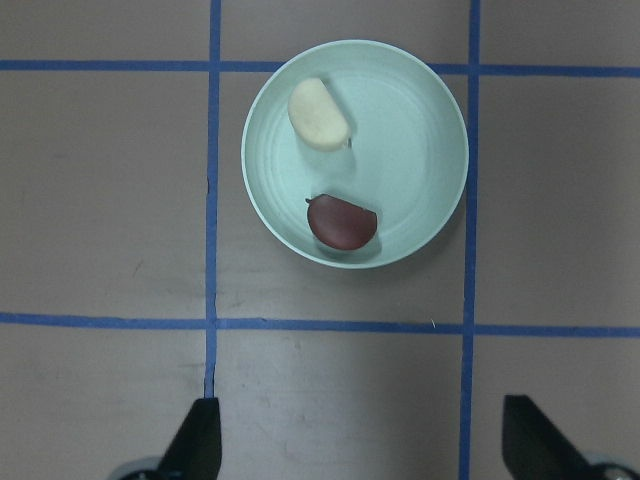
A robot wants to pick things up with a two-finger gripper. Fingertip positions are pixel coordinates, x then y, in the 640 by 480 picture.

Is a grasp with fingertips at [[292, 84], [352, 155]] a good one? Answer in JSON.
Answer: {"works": true}

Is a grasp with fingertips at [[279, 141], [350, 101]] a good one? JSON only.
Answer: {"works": true}

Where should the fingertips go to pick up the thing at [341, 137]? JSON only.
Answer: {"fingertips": [[287, 142], [346, 105]]}

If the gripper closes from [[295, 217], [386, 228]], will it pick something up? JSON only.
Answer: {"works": true}

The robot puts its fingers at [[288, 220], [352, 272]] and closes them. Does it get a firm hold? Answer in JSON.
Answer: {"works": false, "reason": "slips"}

